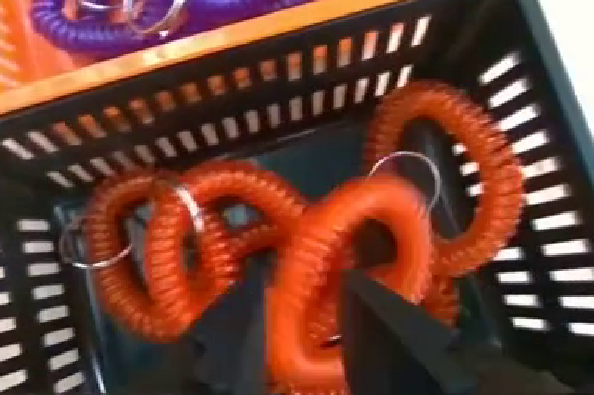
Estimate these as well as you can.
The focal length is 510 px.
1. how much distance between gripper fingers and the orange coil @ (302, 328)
2.9 cm
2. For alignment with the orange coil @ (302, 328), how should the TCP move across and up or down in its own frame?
right 0.2 cm and down 2.2 cm
